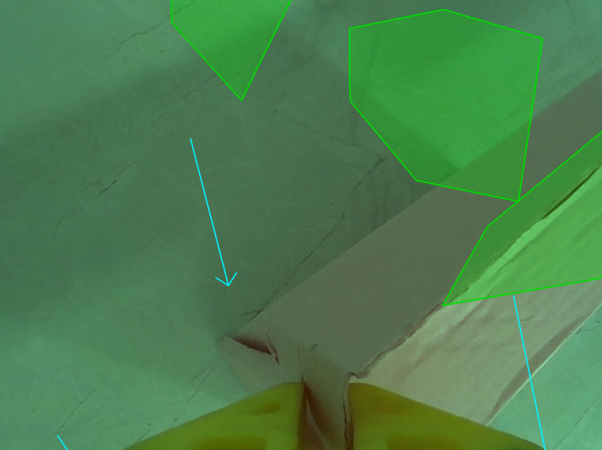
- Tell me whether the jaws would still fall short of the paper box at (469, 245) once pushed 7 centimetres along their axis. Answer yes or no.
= no
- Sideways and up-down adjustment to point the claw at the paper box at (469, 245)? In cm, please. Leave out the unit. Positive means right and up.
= (3.4, 2.3)
